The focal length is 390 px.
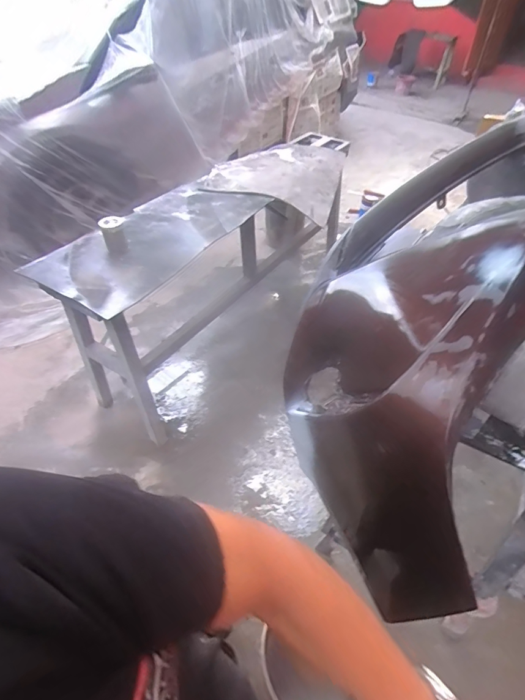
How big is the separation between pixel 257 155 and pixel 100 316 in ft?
4.15

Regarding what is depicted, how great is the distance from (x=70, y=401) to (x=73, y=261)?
0.74 meters

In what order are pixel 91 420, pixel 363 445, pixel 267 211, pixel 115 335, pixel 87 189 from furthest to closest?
pixel 267 211
pixel 87 189
pixel 91 420
pixel 115 335
pixel 363 445

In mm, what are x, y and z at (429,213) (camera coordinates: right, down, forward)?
(427, -350, 1007)

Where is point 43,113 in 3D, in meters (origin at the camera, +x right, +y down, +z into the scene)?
(-0.887, -0.956, 1.591)

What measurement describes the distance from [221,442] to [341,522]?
0.67 metres

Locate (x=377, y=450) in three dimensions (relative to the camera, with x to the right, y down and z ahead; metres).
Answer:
(0.284, 0.247, 0.970)

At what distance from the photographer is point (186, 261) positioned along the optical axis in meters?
1.28

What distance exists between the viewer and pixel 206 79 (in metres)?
2.41

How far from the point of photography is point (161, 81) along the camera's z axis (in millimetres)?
2096

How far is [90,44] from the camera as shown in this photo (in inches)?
80.80

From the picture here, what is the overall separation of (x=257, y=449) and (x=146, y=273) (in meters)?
0.84

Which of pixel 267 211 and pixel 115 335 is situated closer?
pixel 115 335

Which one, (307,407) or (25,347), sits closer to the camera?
(307,407)

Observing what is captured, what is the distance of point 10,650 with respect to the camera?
164mm

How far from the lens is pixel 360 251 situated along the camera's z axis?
87.5 centimetres

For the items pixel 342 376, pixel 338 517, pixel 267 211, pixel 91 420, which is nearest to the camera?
pixel 342 376

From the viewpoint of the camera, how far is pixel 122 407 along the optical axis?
1.76m

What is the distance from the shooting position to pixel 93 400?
176.3 cm

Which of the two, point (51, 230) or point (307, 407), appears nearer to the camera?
point (307, 407)

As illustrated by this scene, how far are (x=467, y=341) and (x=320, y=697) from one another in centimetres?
101.2

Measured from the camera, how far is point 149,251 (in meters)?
1.33

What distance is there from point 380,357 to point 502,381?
7.48 inches
